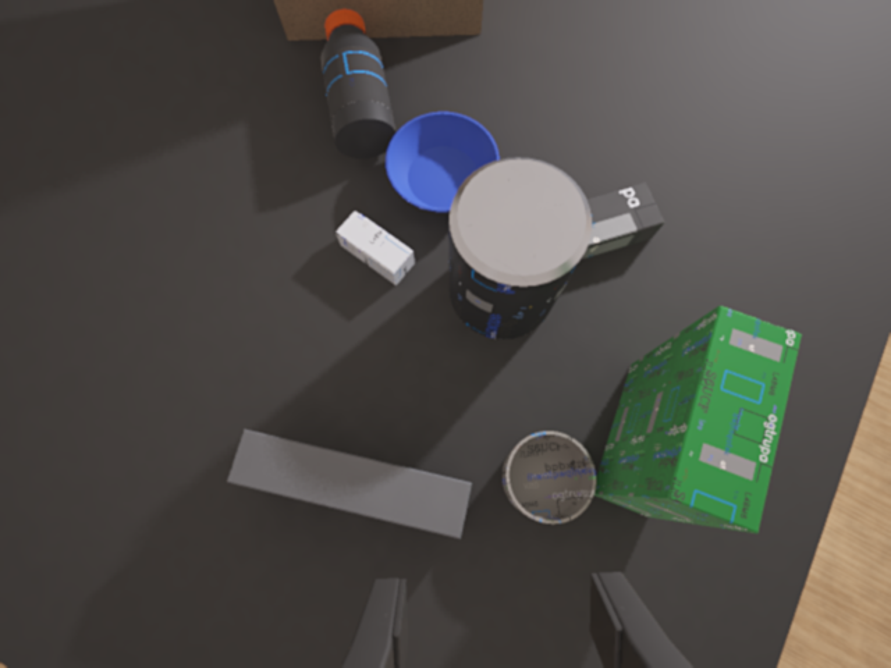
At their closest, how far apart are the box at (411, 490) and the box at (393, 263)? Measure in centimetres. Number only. 12.2
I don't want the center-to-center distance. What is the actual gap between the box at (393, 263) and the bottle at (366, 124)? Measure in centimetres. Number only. 5.4
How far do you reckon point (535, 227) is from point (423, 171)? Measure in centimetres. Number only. 15.7
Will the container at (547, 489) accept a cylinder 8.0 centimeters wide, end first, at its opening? No.
